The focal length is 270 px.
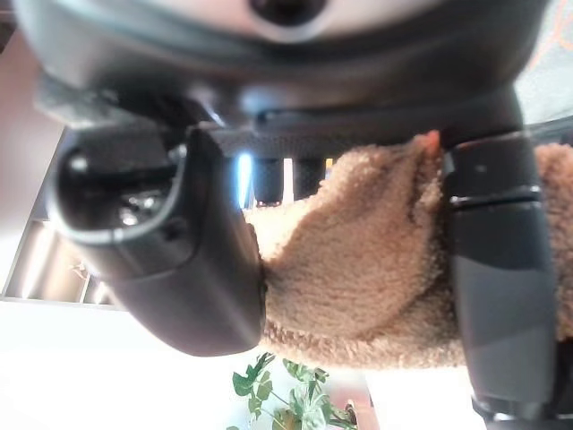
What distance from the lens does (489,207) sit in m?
0.072

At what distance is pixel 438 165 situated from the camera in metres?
0.080

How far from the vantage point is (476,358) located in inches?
3.17

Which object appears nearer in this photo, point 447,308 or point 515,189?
point 515,189

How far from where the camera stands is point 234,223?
0.072 meters

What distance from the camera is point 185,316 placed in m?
0.077

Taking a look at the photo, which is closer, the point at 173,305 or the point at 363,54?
the point at 363,54

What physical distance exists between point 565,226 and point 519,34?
69 mm

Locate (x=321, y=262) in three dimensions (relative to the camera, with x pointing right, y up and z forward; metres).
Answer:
(0.012, -0.013, 0.089)

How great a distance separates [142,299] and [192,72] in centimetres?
5.5

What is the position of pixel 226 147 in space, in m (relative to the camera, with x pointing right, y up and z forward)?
(-0.015, 0.019, 0.068)

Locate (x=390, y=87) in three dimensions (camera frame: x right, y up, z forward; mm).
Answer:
(22, 28, 56)

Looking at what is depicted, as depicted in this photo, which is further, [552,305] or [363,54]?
[552,305]

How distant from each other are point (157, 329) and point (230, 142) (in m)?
0.058

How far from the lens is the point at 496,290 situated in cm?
7.3

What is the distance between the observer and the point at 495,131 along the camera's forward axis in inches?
2.66

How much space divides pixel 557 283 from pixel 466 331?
3.5cm

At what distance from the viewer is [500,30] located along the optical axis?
4.7 centimetres

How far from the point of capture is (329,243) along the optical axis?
0.288ft

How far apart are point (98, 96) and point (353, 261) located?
77mm

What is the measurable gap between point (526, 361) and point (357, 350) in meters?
0.048
